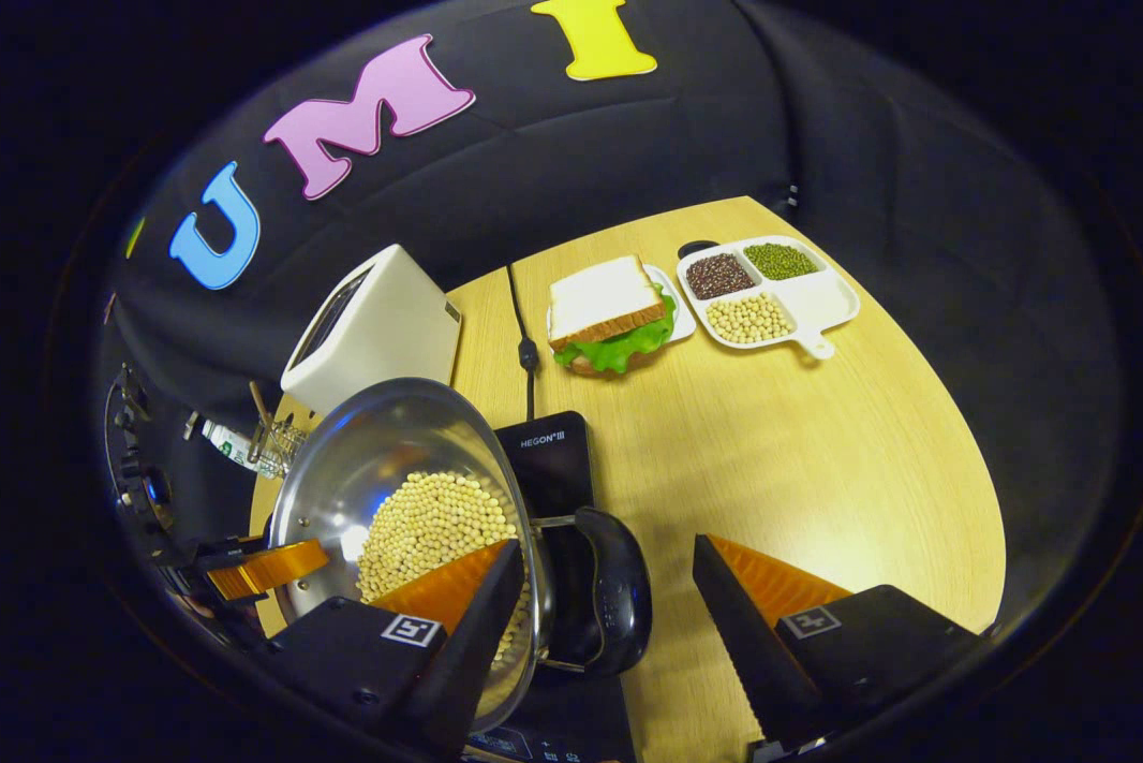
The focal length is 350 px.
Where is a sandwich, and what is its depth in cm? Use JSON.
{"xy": [613, 309], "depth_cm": 28.5}
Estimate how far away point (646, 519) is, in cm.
22.3
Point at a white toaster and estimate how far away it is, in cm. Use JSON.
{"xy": [380, 336], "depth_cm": 27.7}
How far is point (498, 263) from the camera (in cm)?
62.4
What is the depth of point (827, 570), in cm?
15.8
